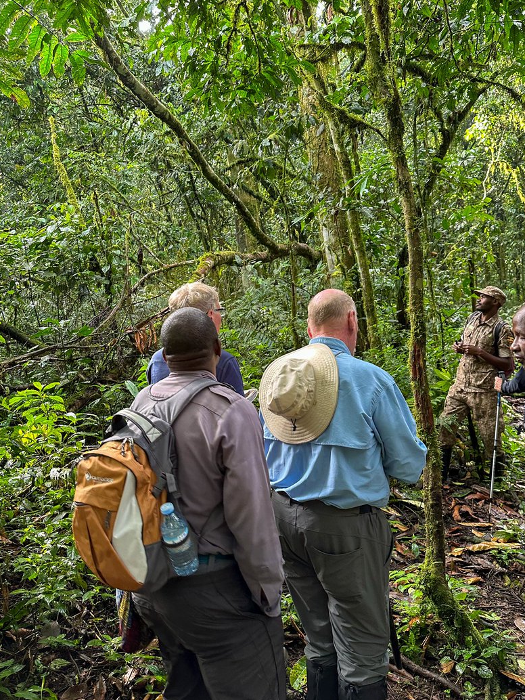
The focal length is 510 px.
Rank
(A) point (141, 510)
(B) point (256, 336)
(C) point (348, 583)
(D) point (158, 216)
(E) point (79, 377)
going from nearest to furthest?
1. (A) point (141, 510)
2. (C) point (348, 583)
3. (E) point (79, 377)
4. (B) point (256, 336)
5. (D) point (158, 216)

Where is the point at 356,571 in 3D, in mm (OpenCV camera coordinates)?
(465, 1088, 2544)

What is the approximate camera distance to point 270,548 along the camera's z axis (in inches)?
84.9

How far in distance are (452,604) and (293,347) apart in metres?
4.34

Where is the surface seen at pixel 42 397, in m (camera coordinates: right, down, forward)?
(-1.72, 0.37, 4.04)

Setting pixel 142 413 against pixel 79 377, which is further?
pixel 79 377

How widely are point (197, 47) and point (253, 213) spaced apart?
5.97 metres

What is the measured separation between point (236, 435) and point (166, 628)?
35.3 inches

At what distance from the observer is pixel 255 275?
8.71 m

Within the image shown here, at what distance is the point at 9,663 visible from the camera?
10.1 feet

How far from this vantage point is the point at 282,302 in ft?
26.3

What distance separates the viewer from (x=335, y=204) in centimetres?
625

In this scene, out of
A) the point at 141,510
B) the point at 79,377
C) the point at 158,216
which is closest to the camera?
the point at 141,510

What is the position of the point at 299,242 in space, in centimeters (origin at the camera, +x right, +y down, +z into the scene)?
(66, -194, 922)

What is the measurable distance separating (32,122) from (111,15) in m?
4.70

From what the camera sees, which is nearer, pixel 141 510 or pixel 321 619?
pixel 141 510

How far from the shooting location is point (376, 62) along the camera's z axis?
3349mm

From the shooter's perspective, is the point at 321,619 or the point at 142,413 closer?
the point at 142,413

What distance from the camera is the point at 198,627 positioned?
2.10 metres

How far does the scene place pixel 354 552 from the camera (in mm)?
2548

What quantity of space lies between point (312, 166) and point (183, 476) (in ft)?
20.7

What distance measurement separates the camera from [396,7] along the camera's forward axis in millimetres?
4321

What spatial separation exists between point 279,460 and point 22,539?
204 cm
